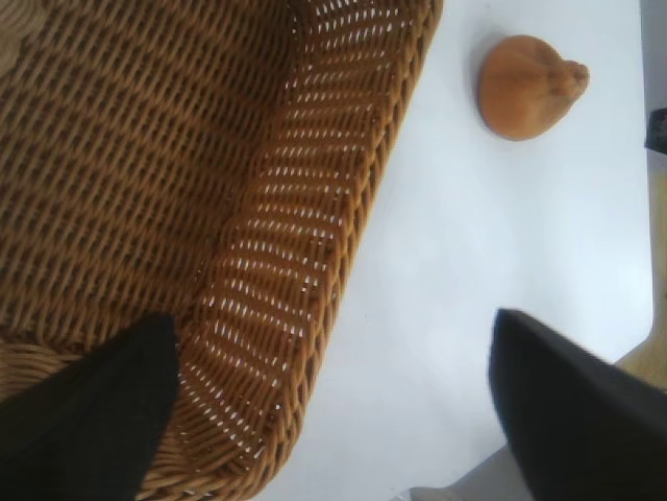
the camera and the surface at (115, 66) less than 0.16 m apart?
no
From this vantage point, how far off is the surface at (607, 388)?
Maybe 0.083 m.
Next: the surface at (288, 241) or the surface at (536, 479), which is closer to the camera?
The surface at (536, 479), it seems.
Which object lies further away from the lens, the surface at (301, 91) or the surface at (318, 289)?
The more distant is the surface at (301, 91).
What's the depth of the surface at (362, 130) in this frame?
Approximately 0.267 m.
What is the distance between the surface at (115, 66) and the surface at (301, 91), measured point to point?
Around 0.098 m.
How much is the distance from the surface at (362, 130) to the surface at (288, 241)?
Just about 0.066 m.
